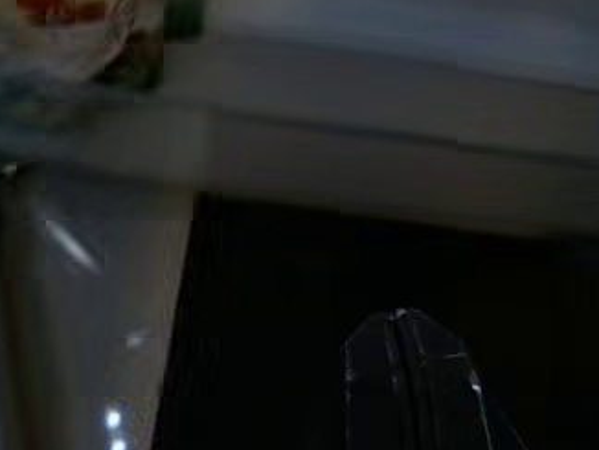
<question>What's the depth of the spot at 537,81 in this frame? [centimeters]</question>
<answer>45.1 cm</answer>
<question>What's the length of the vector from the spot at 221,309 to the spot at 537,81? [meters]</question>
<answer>0.353 m</answer>
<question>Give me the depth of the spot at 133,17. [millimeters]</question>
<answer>354 mm</answer>
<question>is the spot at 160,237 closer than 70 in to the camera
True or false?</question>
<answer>true</answer>
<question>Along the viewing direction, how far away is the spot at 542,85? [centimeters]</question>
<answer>45.2 cm</answer>
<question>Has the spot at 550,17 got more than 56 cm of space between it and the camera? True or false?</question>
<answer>false</answer>
